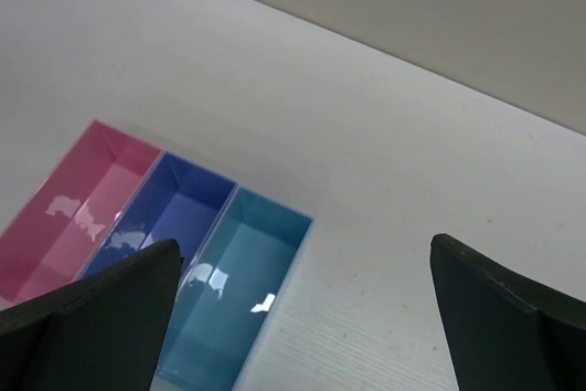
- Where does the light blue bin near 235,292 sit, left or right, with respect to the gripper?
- From what I can see, left.
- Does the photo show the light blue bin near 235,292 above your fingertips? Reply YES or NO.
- NO.
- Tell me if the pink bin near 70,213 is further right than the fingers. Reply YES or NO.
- NO
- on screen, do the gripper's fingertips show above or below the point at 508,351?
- In the picture, the gripper's fingertips are above the point at 508,351.
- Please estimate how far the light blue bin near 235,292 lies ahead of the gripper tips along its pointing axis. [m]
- 0.108 m from the fingertips.
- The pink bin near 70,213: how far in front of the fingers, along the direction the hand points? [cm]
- 16.8 cm or so.
